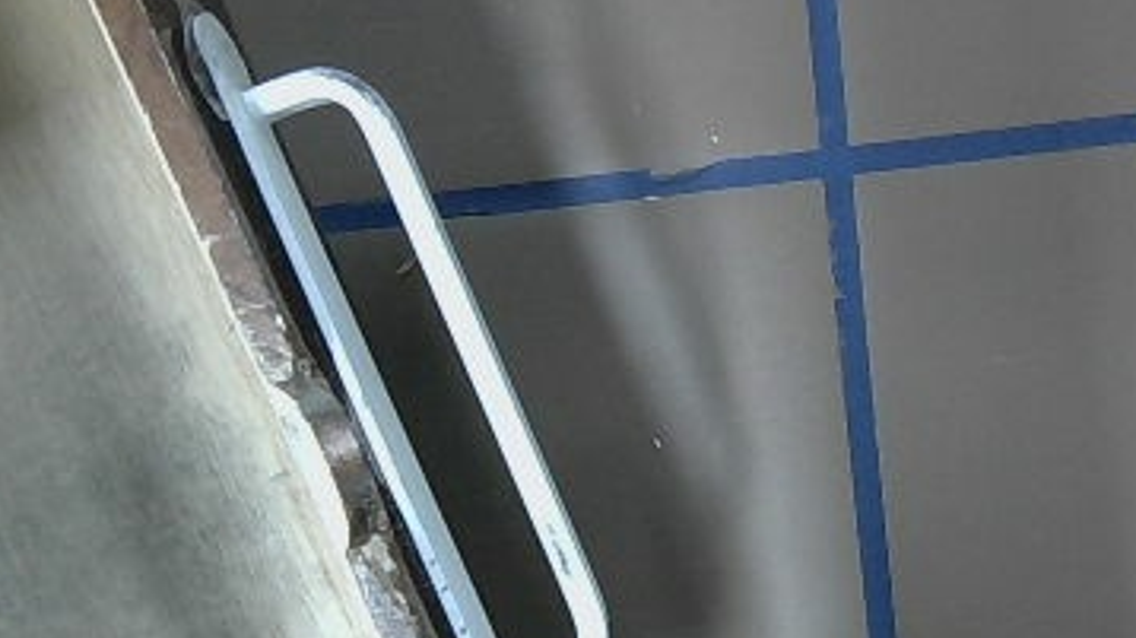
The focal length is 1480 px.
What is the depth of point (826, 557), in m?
0.52
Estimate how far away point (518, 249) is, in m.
0.51
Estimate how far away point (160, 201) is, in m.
0.39
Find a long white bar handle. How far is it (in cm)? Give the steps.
Position in the image: (277, 99)
Opposite edges: (356, 413), (496, 352)
Span in the image = sqrt((496 - 356)^2 + (413 - 352)^2) = 153 px
Actual span ≈ 3.7 cm
Distance from the camera = focal length * actual span / span in the image = 1480 * 3.7 / 153 = 35.8 cm
